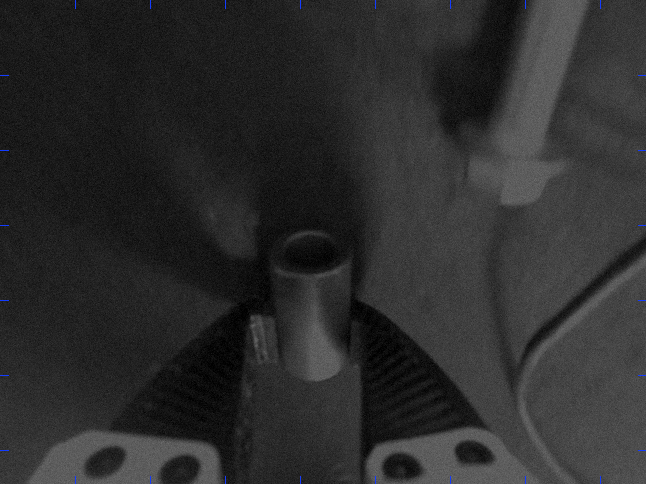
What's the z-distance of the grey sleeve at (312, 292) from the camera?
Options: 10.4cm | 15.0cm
10.4cm
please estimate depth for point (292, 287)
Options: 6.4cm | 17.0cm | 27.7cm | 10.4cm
10.4cm
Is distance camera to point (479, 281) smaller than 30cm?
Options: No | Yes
Yes
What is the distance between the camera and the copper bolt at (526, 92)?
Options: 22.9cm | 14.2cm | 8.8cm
8.8cm
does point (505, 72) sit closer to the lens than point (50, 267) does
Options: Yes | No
Yes
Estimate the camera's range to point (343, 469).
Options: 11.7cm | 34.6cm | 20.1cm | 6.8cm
20.1cm
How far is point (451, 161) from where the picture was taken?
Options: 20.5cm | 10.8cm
10.8cm
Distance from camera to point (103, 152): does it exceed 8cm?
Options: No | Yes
Yes
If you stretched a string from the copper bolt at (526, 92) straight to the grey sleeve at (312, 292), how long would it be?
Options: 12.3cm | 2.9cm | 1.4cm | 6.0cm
6.0cm
